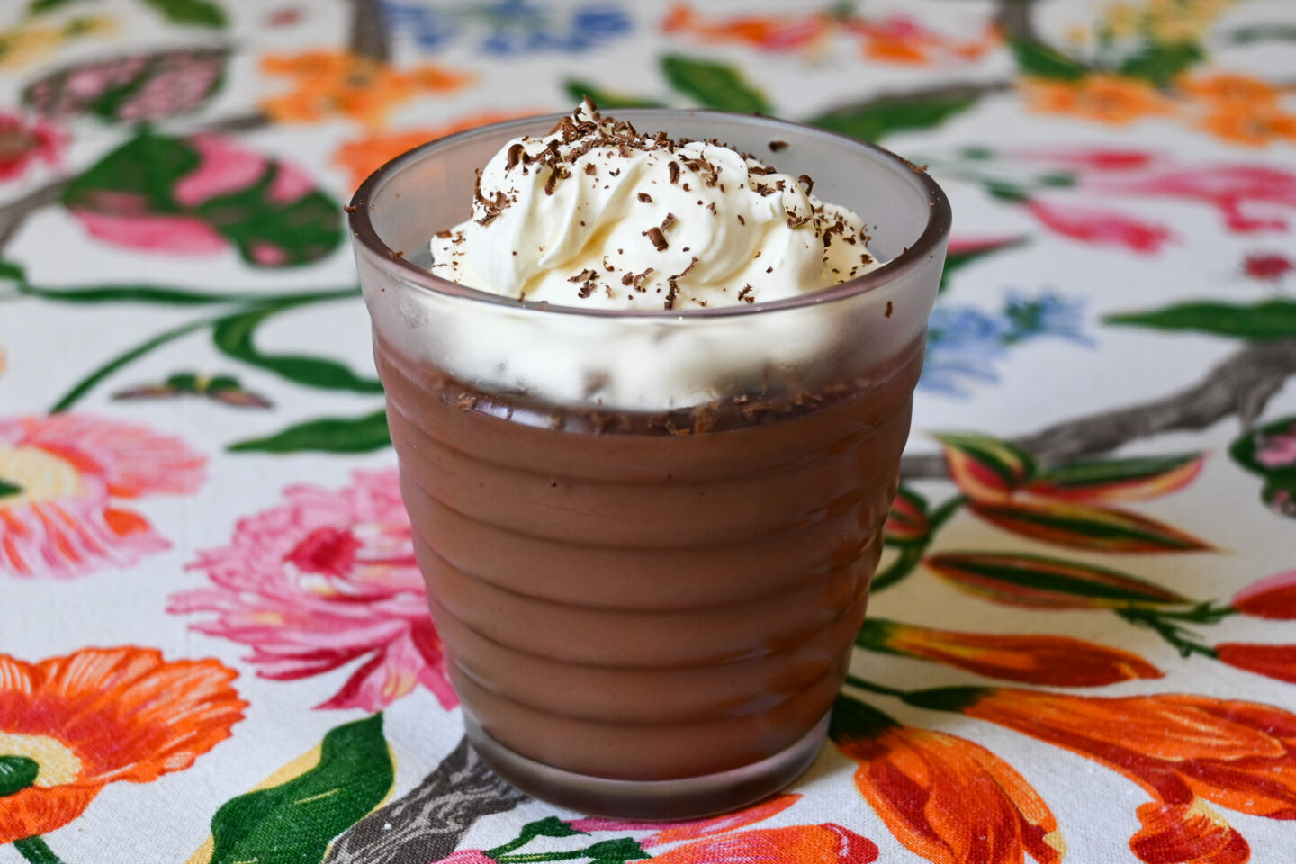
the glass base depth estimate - 0.318 meters
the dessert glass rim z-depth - 0.275 meters
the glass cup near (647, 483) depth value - 0.288 meters
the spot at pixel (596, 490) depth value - 0.289 meters
